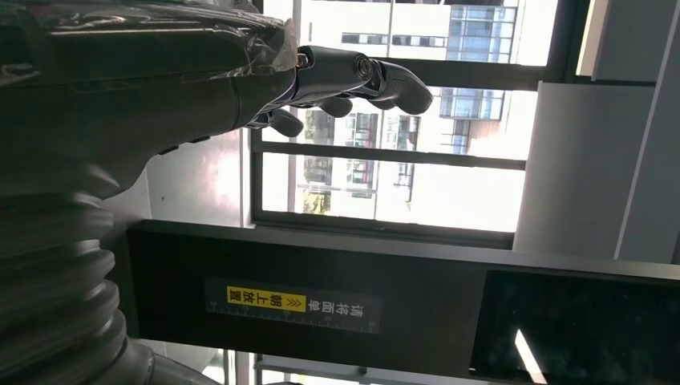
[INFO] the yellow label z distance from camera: 351 mm
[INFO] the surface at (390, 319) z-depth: 338 mm
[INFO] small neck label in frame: 0
